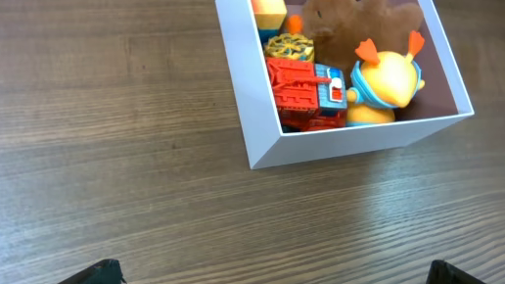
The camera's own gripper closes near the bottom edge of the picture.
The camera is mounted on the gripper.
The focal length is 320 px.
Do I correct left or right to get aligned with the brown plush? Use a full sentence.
Measured against the claw, the brown plush lies right.
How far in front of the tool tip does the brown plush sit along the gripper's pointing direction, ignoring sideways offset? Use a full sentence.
Moving straight along its axis, the tool tip reaches the level of the brown plush after 9.9 inches.
